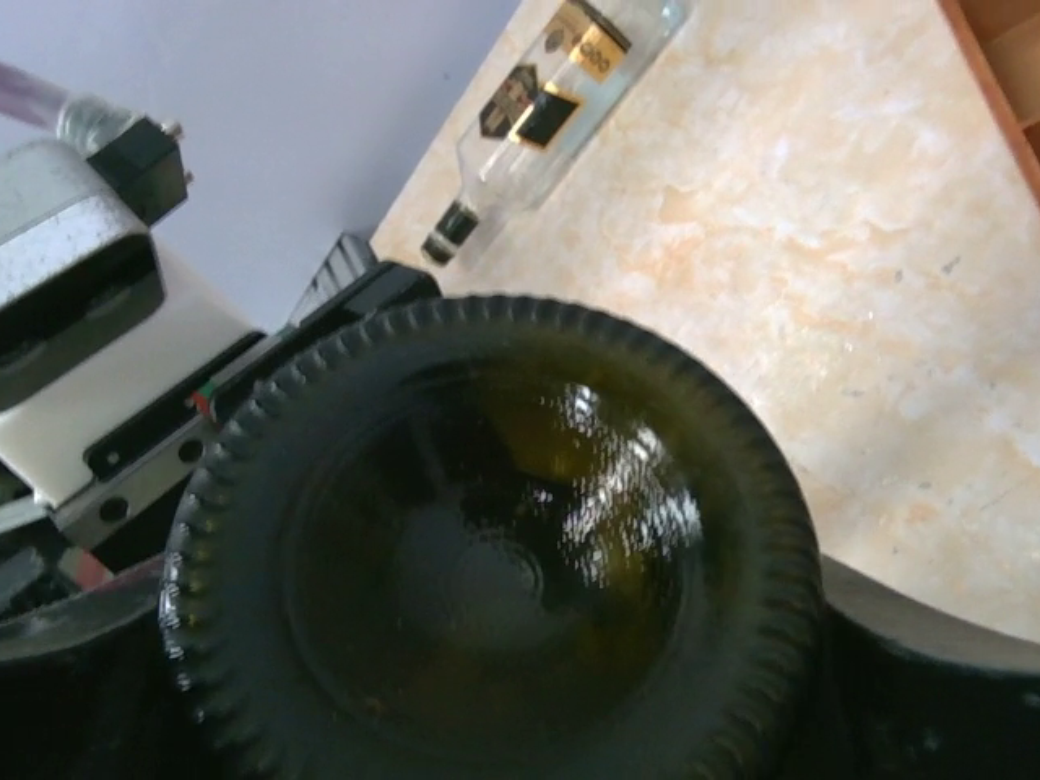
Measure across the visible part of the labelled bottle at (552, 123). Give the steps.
Physical size ≈ 8.2 cm
Opposite edges: (500, 82), (582, 147)
Apparent size = √((582 - 500)² + (147 - 82)²) = 105 px
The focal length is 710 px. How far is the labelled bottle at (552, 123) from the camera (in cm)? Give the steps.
Depth = focal length × physical size / apparent size = 710 × 8.2 / 105 = 55.4 cm
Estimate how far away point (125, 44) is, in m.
0.607
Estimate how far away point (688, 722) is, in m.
0.072
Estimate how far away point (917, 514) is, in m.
0.352
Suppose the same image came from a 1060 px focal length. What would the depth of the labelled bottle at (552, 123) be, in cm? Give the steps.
Depth = focal length × physical size / apparent size = 1060 × 8.2 / 105 = 82.8 cm
